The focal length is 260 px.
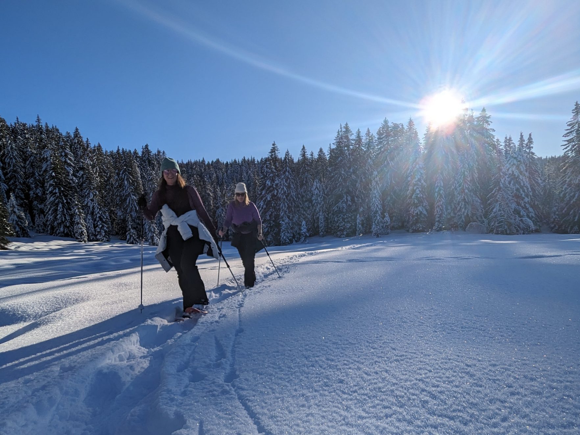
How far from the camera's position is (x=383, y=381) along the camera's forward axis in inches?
55.0

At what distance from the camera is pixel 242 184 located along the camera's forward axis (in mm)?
5085

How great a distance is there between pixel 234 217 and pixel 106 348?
321 centimetres

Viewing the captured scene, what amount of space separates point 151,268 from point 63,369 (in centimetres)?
654

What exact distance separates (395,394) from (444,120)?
1283 inches

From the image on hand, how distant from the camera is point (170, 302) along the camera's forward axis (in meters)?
3.68

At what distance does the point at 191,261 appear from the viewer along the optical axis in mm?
3427

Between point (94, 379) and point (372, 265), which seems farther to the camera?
point (372, 265)

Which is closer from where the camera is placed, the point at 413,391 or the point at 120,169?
the point at 413,391

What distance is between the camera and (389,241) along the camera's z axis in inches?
624

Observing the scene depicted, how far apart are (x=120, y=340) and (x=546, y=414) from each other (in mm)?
2820

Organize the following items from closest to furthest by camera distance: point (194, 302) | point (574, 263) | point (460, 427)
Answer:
point (460, 427) < point (194, 302) < point (574, 263)

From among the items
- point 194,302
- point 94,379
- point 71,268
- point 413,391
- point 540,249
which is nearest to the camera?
point 413,391

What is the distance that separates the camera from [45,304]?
3434 mm

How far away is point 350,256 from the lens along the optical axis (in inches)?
285

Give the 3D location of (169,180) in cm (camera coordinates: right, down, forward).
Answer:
(-158, -48, 345)

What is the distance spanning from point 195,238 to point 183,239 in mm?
139

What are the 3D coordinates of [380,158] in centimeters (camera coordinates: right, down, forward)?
(1119, -726, 3253)

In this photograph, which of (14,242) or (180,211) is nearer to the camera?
(180,211)

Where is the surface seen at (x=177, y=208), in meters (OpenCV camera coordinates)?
(-1.49, -0.11, 3.49)

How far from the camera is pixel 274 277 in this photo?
17.2 ft

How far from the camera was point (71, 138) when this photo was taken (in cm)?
4382

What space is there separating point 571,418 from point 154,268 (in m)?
8.43
